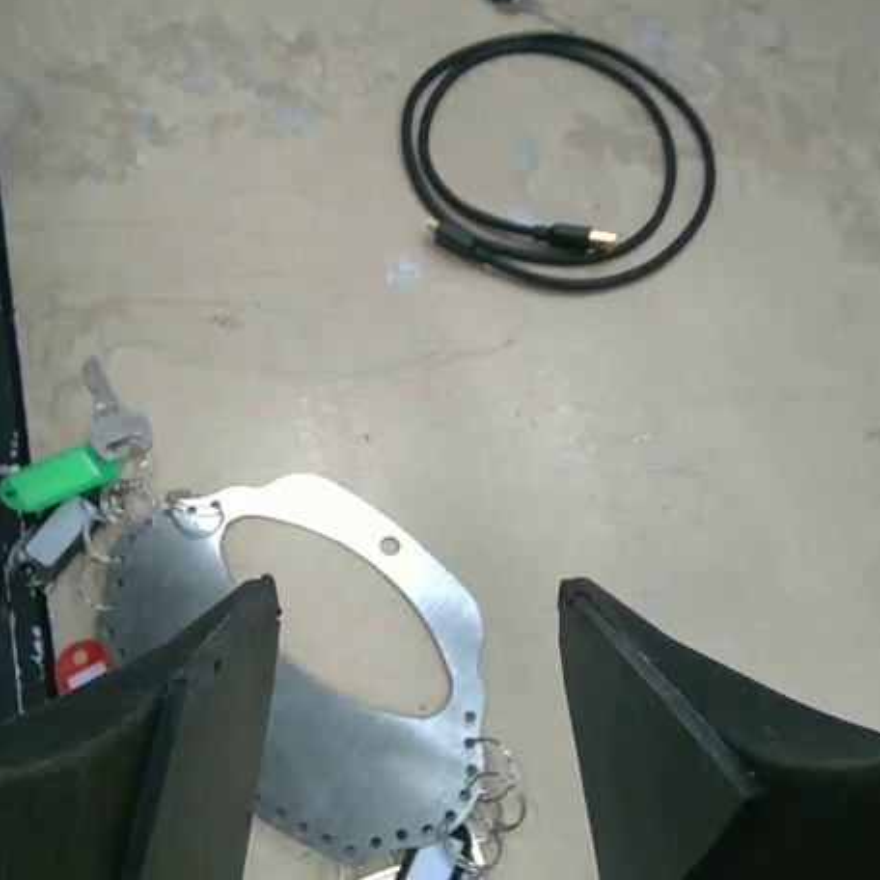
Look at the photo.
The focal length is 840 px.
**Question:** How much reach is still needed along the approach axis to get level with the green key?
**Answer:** 14.0 centimetres

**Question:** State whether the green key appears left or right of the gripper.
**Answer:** left

